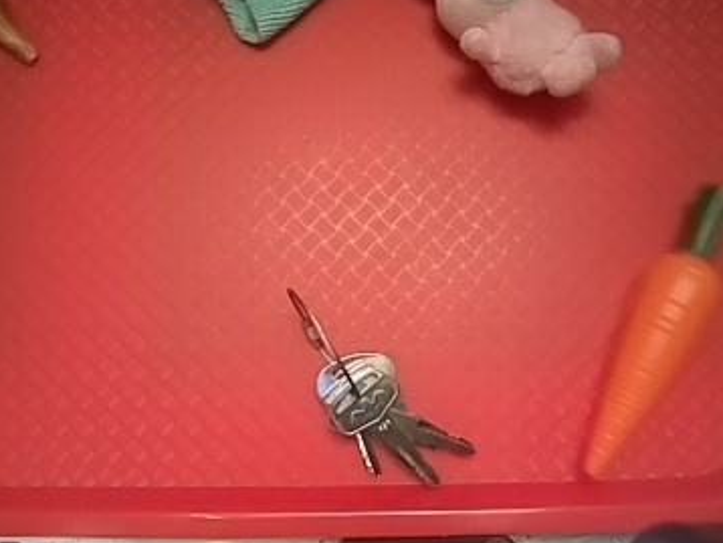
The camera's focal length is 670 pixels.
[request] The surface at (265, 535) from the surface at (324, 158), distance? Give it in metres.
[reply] Around 0.162 metres.
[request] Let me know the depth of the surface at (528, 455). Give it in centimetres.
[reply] Around 27.7 centimetres.
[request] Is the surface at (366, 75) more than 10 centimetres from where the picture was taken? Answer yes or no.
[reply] Yes.
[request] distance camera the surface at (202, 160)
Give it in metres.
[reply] Around 0.299 metres.
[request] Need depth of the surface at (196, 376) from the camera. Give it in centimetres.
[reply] Around 28.2 centimetres.
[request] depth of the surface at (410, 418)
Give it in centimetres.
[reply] Around 27.4 centimetres.
